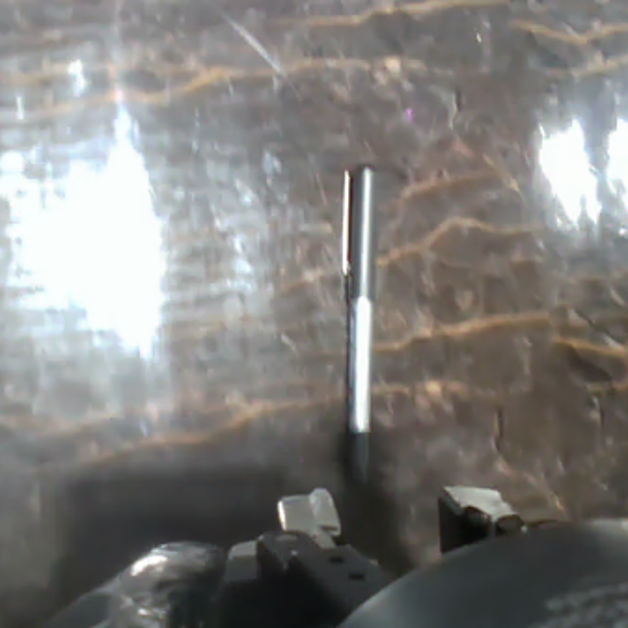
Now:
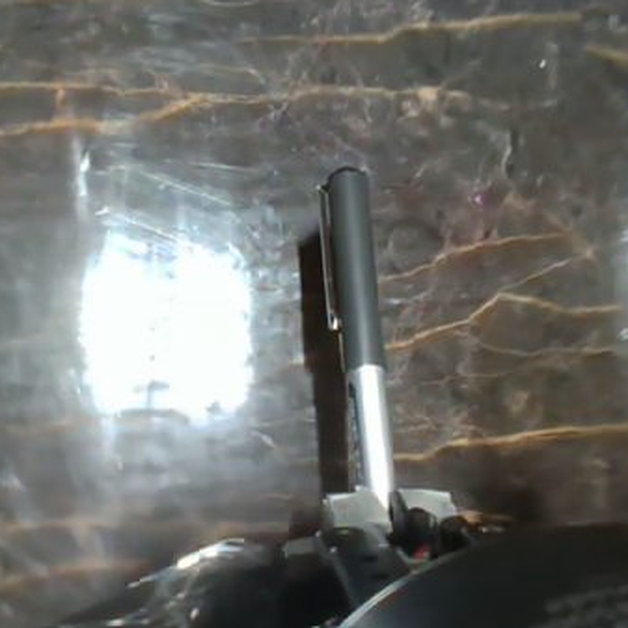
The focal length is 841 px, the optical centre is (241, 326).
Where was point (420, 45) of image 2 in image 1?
[386, 25]
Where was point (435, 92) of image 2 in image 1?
[398, 63]
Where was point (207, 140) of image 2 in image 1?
[227, 107]
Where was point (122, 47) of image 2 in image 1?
[157, 33]
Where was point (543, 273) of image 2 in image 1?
[481, 202]
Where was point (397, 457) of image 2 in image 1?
[380, 349]
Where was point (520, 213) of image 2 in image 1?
[464, 156]
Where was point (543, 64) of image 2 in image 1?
[479, 38]
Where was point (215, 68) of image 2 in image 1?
[230, 49]
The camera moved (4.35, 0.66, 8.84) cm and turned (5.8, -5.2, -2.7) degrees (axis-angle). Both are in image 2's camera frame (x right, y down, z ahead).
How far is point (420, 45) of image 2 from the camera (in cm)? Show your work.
Match in image 1: (386, 25)
Lens distortion: small
With the camera's turn undone = (386, 25) rotated by (-5.8, 5.2, 2.7) degrees = (472, 122)
Shift in y = 122 - 45 = 77 px
Pixels from centre = 122 - 326 = -204 px
Depth = (focal length * move down - pixels from centre * move ahead) / shift = (841 * 0.66 - (-204) * 8.84) / 77 = (555.06 - (-1803.36)) / 77 = 2358.42 / 77 = 30.6 cm
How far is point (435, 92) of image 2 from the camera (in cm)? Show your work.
Match in image 1: (398, 63)
Lens distortion: small
With the camera's turn undone = (398, 63) rotated by (-5.8, 5.2, 2.7) degrees = (484, 159)
Shift in y = 159 - 92 = 67 px
Pixels from centre = 159 - 326 = -167 px
Depth = (focal length * move down - pixels from centre * move ahead) / shift = (841 * 0.66 - (-167) * 8.84) / 67 = (555.06 - (-1476.28)) / 67 = 2031.34 / 67 = 30.3 cm
